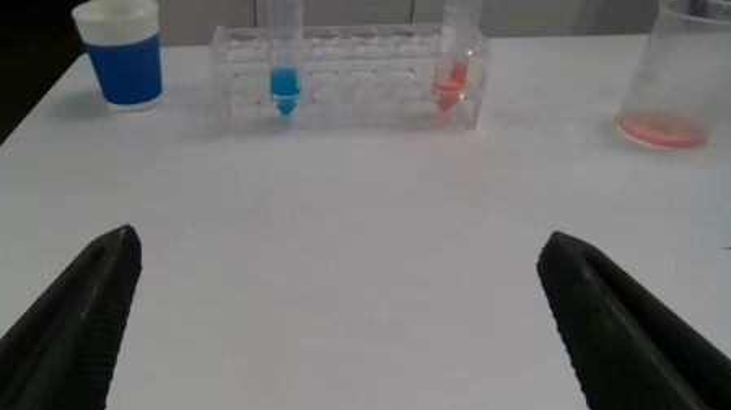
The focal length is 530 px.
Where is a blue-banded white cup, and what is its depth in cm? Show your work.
Pixel: (116, 20)
Opposite edges: (89, 56), (158, 52)
Size in the image = √((158 - 89)² + (56 - 52)²) = 69 px
Physical size ≈ 6.3 cm
Depth = focal length × physical size / size in the image = 530 × 6.3 / 69 = 48.4 cm
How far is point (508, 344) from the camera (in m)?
0.289
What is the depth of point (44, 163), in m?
0.453
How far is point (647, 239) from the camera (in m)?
0.355
